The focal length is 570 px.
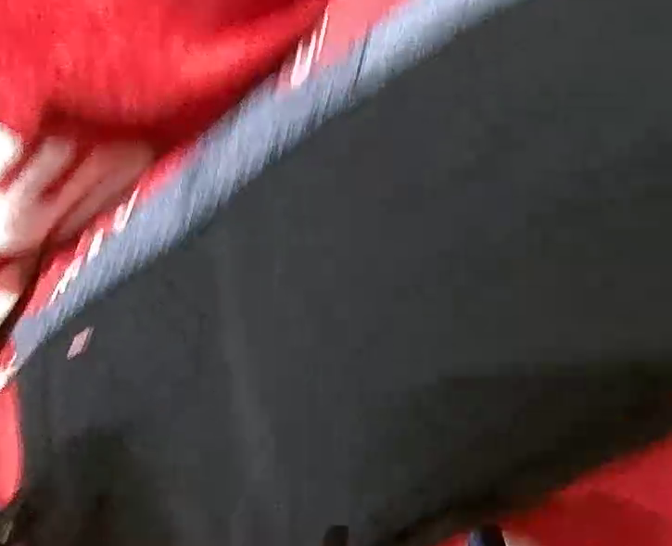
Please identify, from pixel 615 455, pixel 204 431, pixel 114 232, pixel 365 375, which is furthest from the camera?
pixel 114 232

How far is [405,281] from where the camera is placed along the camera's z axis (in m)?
0.173

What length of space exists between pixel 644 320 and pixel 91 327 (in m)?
0.305

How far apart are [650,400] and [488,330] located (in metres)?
0.047

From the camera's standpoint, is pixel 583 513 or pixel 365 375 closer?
pixel 583 513

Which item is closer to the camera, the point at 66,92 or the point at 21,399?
the point at 66,92

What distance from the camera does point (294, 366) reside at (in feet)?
0.650

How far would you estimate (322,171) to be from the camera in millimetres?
218

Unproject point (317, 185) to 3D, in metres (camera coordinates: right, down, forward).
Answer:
(-0.007, -0.033, 0.218)

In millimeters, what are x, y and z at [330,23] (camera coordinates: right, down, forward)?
(-6, -123, 262)

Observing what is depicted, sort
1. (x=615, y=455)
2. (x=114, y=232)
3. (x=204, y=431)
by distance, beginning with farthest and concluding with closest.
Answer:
(x=114, y=232) > (x=204, y=431) > (x=615, y=455)

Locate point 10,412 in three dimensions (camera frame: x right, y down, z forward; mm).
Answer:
(-274, 100, 412)

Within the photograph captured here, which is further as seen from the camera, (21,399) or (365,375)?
(21,399)

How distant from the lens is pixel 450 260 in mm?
163

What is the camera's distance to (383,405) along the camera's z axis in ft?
0.551

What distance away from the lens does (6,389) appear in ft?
1.426

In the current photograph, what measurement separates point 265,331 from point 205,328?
0.043 meters

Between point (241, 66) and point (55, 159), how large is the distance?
0.131m

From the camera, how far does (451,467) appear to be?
0.494 ft

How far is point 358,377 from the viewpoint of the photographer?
0.578 feet

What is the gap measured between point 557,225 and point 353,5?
165mm

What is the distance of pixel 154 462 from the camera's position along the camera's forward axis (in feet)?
0.826

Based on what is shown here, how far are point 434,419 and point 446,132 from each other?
0.091 meters
